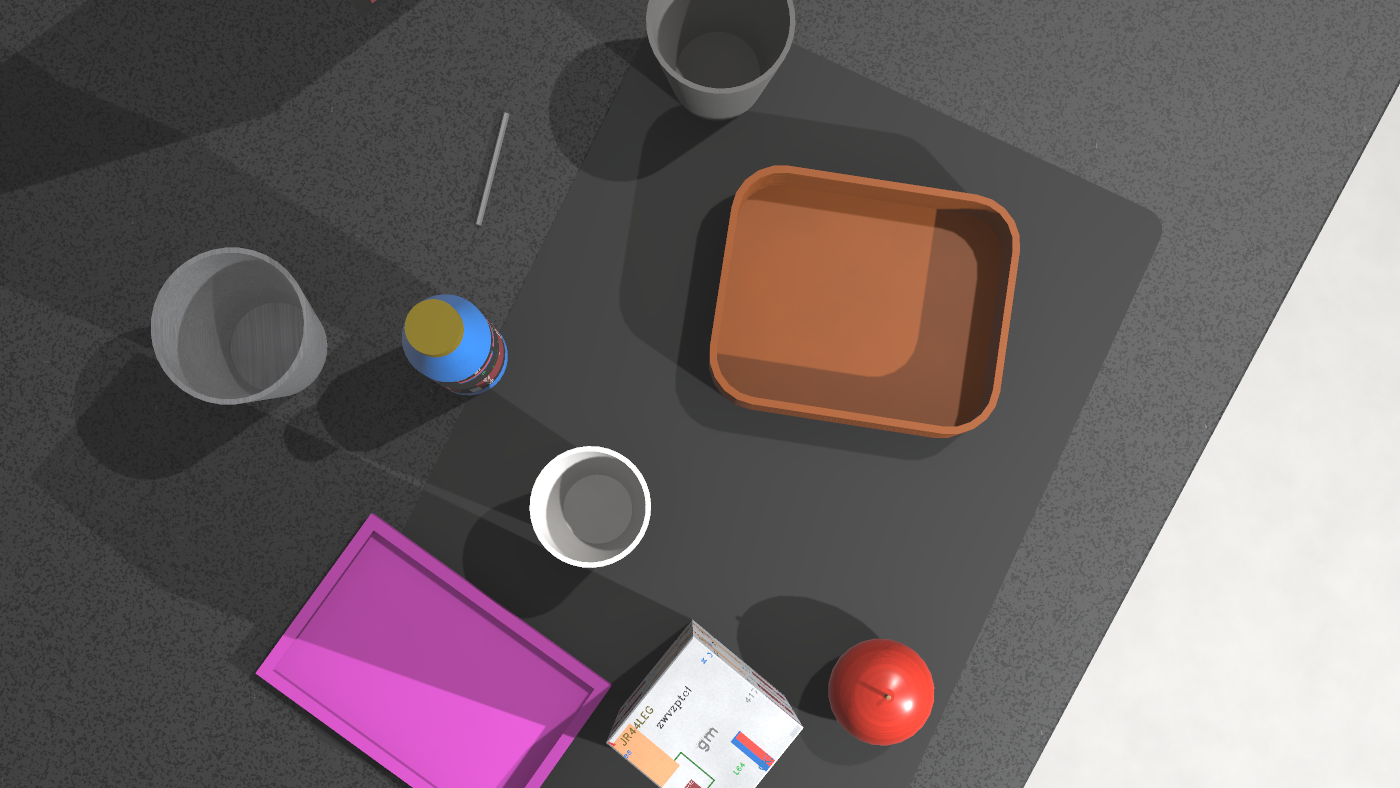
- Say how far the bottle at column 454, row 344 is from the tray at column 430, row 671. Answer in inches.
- 9.3 inches
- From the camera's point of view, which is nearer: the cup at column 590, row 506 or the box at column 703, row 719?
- the box
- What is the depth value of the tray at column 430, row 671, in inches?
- 41.2 inches
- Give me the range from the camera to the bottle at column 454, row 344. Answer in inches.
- 36.1 inches
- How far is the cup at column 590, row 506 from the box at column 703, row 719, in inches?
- 8.7 inches
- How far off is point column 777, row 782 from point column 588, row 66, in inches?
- 18.1 inches
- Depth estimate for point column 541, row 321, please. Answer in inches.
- 42.0 inches
